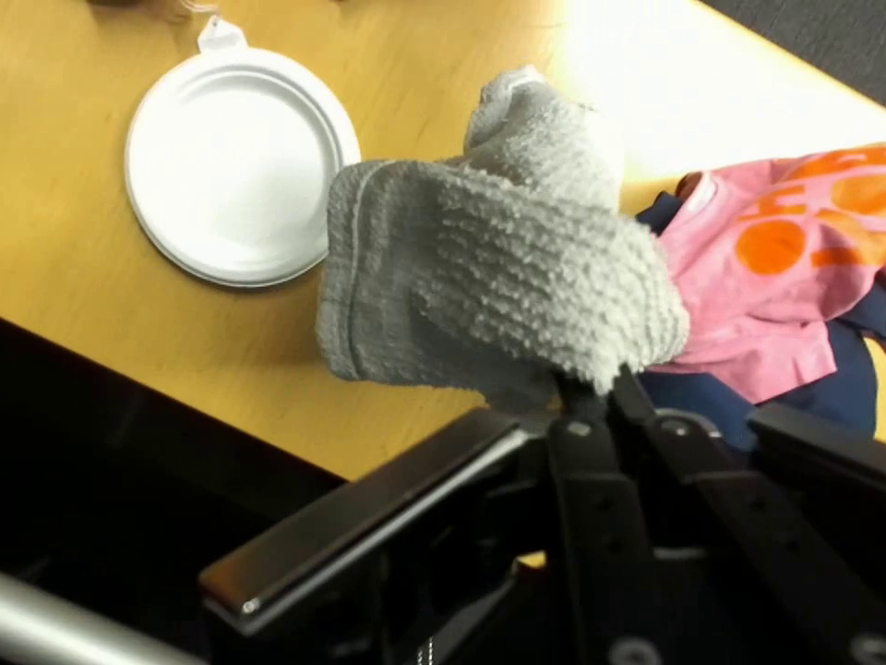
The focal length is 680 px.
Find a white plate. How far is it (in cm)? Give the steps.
Pixel: (240, 135)
Opposite edges: (198, 275), (276, 53)
Apparent size = sqrt((276 - 198)^2 + (275 - 53)^2) = 235 px
Physical size: about 17.8 cm
Depth = focal length * physical size / apparent size = 680 * 17.8 / 235 = 51.5 cm
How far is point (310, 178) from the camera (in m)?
0.53
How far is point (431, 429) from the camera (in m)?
0.56
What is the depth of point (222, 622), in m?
0.08
